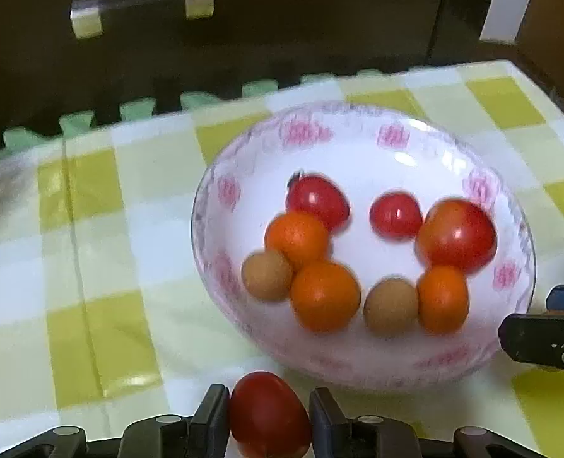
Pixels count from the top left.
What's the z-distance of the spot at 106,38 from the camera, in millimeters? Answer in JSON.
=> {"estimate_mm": 290}
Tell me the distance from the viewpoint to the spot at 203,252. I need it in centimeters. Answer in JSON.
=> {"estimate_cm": 22.3}
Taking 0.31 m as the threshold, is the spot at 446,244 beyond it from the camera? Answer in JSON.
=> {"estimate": false}
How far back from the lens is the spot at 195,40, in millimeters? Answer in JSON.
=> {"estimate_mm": 313}
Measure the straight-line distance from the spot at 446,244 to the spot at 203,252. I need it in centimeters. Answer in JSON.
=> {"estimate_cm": 12.0}
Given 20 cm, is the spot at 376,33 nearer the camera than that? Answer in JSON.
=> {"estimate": false}
